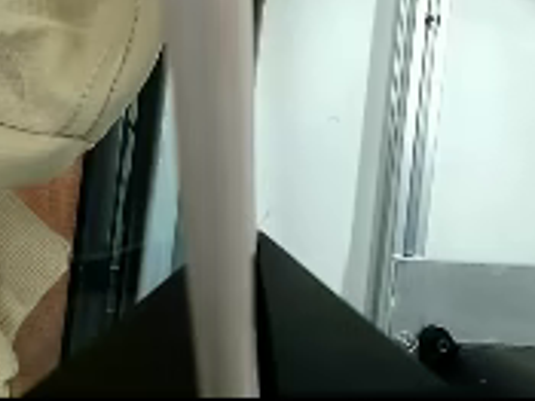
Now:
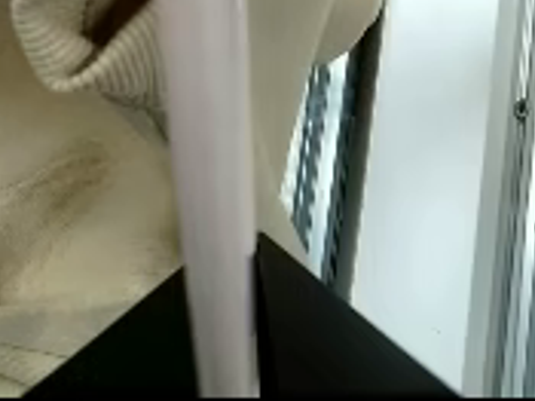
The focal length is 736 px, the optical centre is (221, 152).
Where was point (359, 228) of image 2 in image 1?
[263, 17]
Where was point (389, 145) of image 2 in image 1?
out of view
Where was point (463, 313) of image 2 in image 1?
[360, 98]
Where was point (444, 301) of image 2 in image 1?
[343, 86]
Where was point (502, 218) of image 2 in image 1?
[396, 12]
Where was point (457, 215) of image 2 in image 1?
[354, 8]
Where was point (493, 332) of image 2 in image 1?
[388, 114]
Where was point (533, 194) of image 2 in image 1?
out of view
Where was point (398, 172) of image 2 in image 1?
out of view
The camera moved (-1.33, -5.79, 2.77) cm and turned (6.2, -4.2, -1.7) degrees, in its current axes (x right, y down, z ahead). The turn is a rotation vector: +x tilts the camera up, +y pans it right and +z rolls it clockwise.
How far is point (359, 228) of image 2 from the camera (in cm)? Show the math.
Match in image 1: (263, 17)
Lens distortion: small
Without the rotation = (263, 17) rotated by (-6.2, 4.2, 1.7) degrees = (319, 99)
Disparity in y = 99 - 228 = -129 px
Pixels from centre = 99 - 152 = -53 px
Depth = (focal length * move down - pixels from centre * move ahead) / disparity = (736 * (-5.79) - (-53) * 2.77) / (-129) = (-4261.44 - (-146.81)) / (-129) = -4114.63 / (-129) = 31.9 cm
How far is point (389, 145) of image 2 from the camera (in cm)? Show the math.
Match in image 1: out of view, so can't triangulate
Estimated depth: about 32.6 cm
